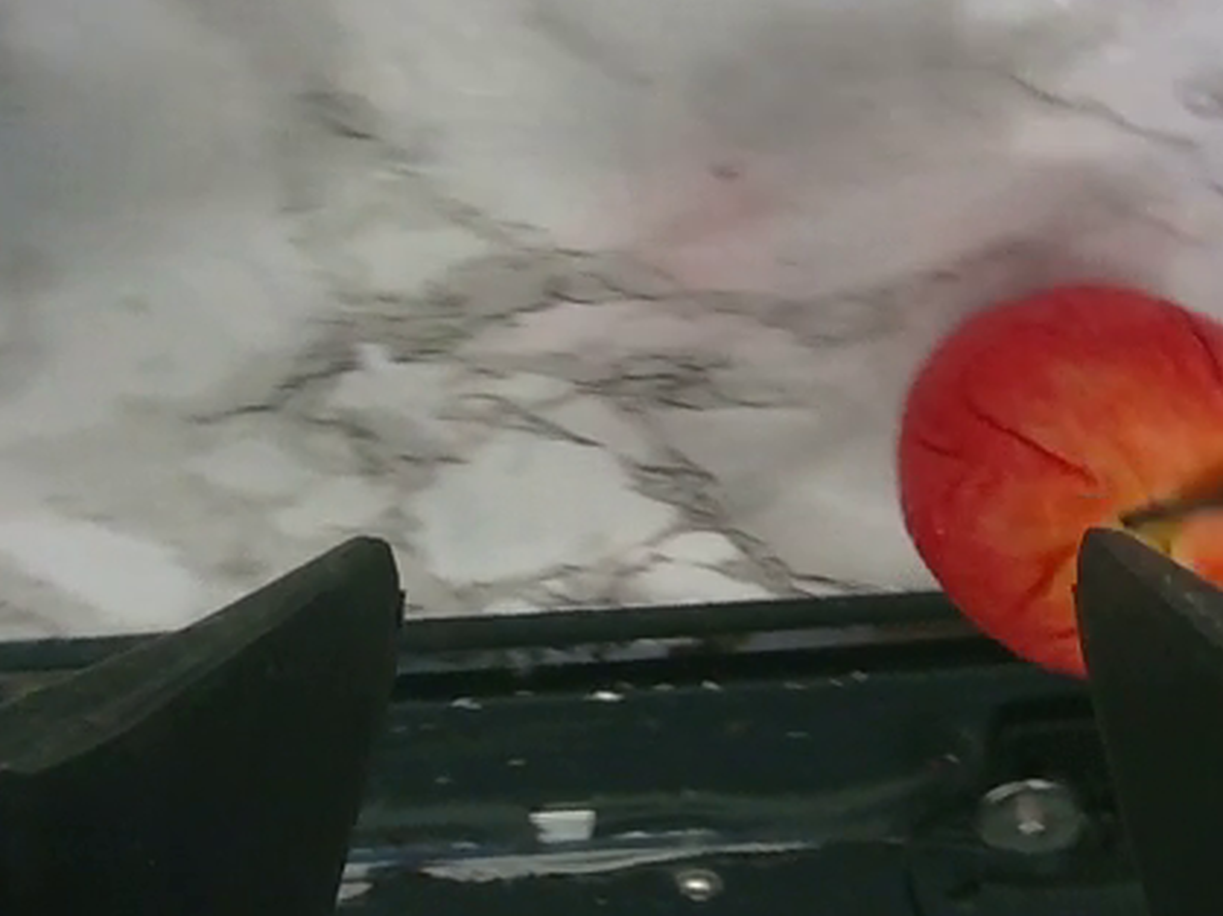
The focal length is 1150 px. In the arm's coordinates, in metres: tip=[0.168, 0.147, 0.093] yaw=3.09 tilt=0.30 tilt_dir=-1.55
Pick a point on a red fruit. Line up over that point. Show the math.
Red fruit: at (1081, 406)
Where the gripper would land: (756, 279)
Gap right in the picture ≈ 0.054 m
Gap up in the picture ≈ -0.006 m
Picture right, in the arm's axes = (cos(yaw), sin(yaw)) = (cos(3.09), sin(3.09)) = (-0.999, 0.052)
Picture up, in the arm's axes = (-sin(yaw), cos(yaw)) = (-0.052, -0.999)
Move = gap right * picture right + gap up * picture up = 0.054 * (-0.999, 0.052) + (-0.006) * (-0.052, -0.999) = (-0.054, 0.009) m
Target = tip + move = (0.168, 0.147) + (-0.054, 0.009) = (0.114, 0.156) m
Length of the move = sqrt((-0.054)^2 + 0.009^2) = 0.055 m
Already lined up (within 0.02 m)? 0.055 >= 0.02, so no
